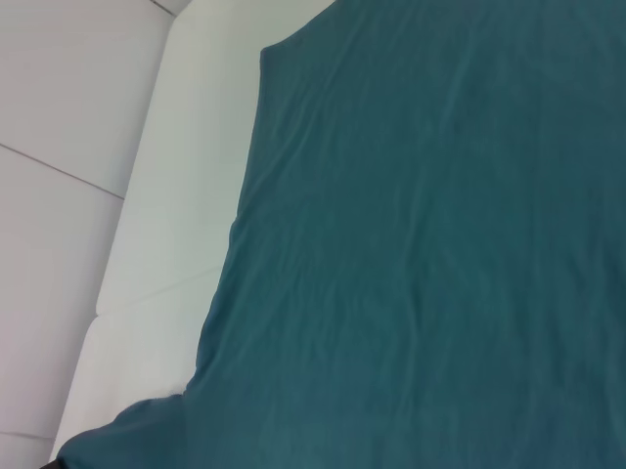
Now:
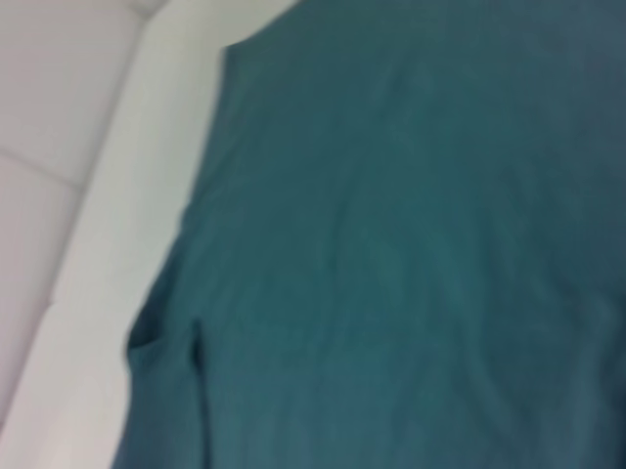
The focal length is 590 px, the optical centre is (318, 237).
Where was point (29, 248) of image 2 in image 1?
[69, 263]
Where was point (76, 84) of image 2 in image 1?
[106, 90]
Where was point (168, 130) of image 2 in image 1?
[208, 136]
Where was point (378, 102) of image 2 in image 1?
[454, 103]
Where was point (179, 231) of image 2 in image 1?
[231, 245]
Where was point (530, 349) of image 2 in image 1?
out of view
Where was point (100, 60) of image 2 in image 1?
[128, 63]
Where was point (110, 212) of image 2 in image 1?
[151, 223]
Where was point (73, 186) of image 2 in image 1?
[110, 196]
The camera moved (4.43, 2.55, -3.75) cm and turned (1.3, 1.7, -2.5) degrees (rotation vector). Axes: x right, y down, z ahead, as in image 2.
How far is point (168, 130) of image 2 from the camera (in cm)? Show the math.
Match in image 1: (208, 136)
Lens distortion: small
Without the rotation = (208, 136) rotated by (-1.3, -1.7, 2.5) degrees = (194, 144)
Parallax in x = 194 - 168 = 26 px
Pixels from centre = 194 - 318 = -124 px
Depth = (focal length × move right - pixels from centre × move ahead) / parallax = (590 × 4.43 - (-124) × (-3.75)) / 26 = (2613.7 - 465) / 26 = 2148.7 / 26 = 82.6 cm
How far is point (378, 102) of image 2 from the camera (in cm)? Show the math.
Match in image 1: (454, 103)
Lens distortion: small
Without the rotation = (454, 103) rotated by (-1.3, -1.7, 2.5) degrees = (440, 123)
Parallax in x = 440 - 378 = 62 px
Pixels from centre = 440 - 318 = 122 px
Depth = (focal length × move right - pixels from centre × move ahead) / parallax = (590 × 4.43 - 122 × (-3.75)) / 62 = (2613.7 - (-457.5)) / 62 = 3071.2 / 62 = 49.5 cm
